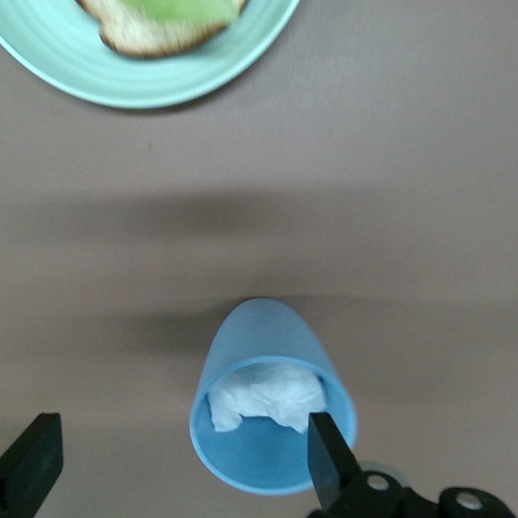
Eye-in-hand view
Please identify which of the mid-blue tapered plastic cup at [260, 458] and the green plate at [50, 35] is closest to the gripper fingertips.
the mid-blue tapered plastic cup

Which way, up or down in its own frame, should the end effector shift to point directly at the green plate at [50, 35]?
up

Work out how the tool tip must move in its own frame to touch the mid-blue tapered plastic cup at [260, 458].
right: 3.7 cm, down: 5.1 cm, forward: 6.2 cm

